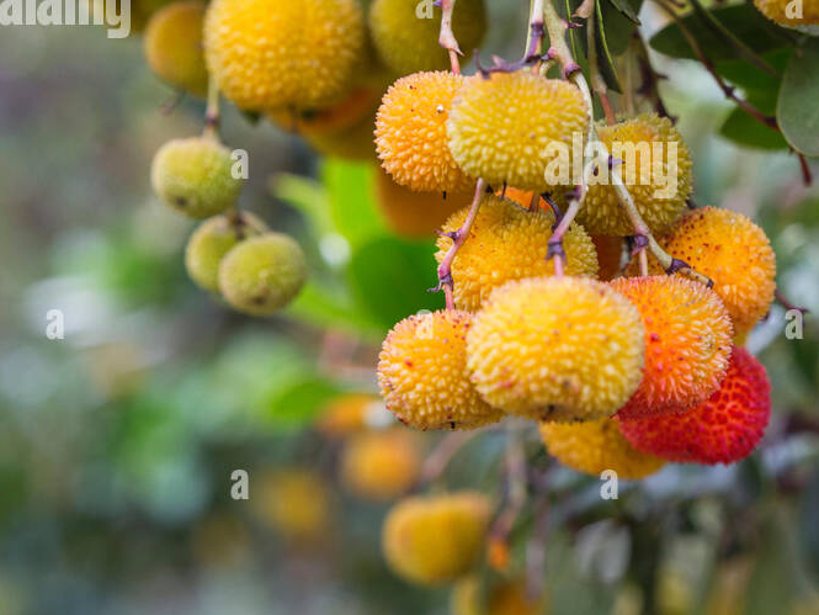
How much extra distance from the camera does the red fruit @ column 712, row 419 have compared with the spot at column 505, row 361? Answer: 0.03 m.
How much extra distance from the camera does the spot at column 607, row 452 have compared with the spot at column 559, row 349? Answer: 0.04 m.
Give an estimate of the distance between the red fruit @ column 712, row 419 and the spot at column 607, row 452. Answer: 0.02 m.
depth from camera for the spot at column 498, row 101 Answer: 0.19 m.
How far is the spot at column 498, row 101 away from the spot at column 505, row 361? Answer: 0.03 m.
